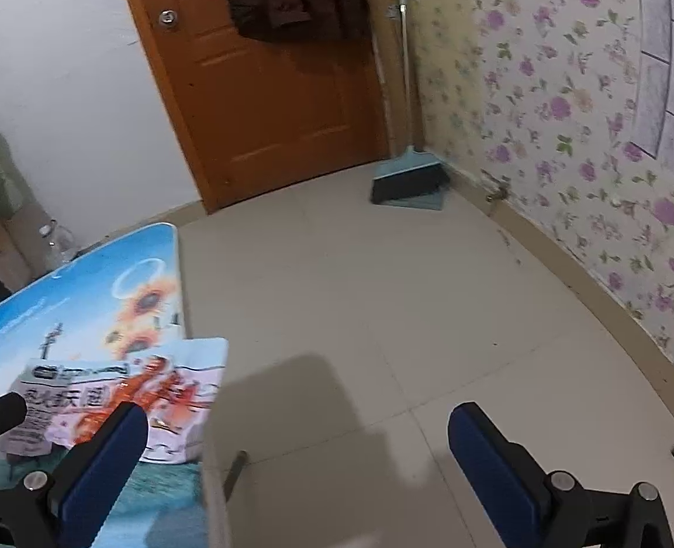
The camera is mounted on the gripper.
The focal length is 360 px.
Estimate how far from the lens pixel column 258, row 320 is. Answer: approx. 39.3 in
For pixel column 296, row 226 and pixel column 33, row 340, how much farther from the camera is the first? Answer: approx. 44.2 in
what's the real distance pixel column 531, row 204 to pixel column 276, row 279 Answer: approx. 33.3 in
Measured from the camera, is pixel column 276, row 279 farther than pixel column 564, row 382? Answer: yes
